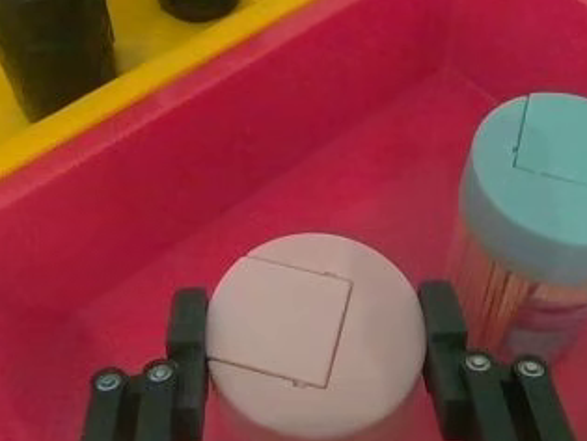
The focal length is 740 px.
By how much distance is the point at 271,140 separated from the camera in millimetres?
263

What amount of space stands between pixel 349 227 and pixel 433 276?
35 mm

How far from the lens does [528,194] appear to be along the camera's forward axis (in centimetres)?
17.9

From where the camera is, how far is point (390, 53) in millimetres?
277

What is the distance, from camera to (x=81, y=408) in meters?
0.240

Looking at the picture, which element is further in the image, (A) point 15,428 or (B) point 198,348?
(A) point 15,428

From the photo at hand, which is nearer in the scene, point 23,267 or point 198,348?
point 198,348

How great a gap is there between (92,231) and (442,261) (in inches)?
4.76

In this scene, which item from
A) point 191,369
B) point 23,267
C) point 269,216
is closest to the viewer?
point 191,369

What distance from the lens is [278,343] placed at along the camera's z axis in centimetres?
15.8

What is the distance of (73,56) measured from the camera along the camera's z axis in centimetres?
26.6

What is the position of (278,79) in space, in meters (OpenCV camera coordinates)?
(-0.005, -0.048, 0.243)

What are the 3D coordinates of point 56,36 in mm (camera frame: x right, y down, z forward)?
(-85, -66, 256)

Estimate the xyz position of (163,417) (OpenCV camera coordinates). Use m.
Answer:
(-0.024, 0.035, 0.135)

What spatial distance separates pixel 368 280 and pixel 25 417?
0.131m

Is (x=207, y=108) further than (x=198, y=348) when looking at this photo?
Yes

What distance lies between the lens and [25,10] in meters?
0.243

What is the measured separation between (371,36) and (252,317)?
0.139 meters

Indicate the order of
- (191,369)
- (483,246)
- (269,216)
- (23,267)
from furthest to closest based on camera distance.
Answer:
(269,216)
(23,267)
(483,246)
(191,369)

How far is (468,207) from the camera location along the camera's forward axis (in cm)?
19.1

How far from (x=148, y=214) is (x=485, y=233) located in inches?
4.43

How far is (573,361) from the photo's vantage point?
24.1cm

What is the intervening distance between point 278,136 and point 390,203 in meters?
0.050
